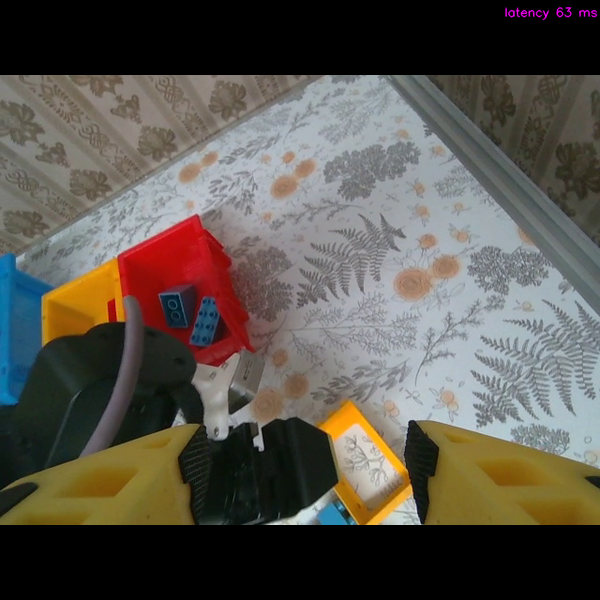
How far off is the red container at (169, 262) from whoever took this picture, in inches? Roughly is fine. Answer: 19
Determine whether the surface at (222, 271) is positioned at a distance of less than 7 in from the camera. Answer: no
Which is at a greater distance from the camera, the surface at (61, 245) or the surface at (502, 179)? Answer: surface at (61, 245)
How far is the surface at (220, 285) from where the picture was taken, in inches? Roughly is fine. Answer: 17
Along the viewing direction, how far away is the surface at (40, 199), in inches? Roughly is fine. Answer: 24
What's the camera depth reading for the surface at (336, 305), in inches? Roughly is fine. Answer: 17
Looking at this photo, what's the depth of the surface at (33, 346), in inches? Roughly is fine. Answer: 18
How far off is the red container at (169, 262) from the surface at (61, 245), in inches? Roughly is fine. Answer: 11
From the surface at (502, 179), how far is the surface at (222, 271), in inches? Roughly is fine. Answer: 14
